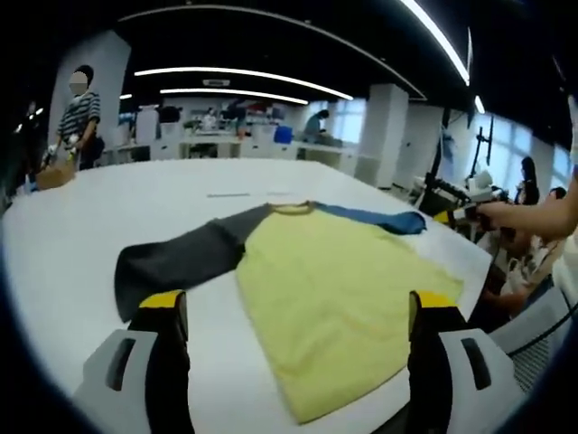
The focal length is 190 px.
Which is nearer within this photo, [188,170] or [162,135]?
[188,170]

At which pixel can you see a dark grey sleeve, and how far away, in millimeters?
(181,258), 247 millimeters

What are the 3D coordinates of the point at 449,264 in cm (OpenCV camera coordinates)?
(34.9, 11.7, 32.4)

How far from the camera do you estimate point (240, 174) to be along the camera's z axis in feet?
2.440

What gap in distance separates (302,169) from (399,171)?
4186 mm

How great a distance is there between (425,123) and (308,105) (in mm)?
3657

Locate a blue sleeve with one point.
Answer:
[375, 217]

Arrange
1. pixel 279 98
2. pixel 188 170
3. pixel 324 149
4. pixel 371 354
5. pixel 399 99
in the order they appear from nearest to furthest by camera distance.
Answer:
pixel 371 354
pixel 188 170
pixel 324 149
pixel 399 99
pixel 279 98

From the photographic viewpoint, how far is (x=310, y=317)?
19.9cm

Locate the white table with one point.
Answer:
(81, 217)

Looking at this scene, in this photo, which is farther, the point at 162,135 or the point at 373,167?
the point at 373,167

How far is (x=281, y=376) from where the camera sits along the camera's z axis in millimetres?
128

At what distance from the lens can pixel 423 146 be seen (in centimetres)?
354.4

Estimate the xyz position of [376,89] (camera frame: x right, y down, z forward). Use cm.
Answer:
(186.7, -291.8, 353.8)

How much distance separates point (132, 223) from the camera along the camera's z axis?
302 mm

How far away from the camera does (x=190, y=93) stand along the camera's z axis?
4087 mm

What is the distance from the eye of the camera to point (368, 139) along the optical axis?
403.4 cm

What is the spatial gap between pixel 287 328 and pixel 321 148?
298.2 centimetres

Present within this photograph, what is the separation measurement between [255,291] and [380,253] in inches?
9.76

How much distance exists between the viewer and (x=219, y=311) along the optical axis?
18.6cm
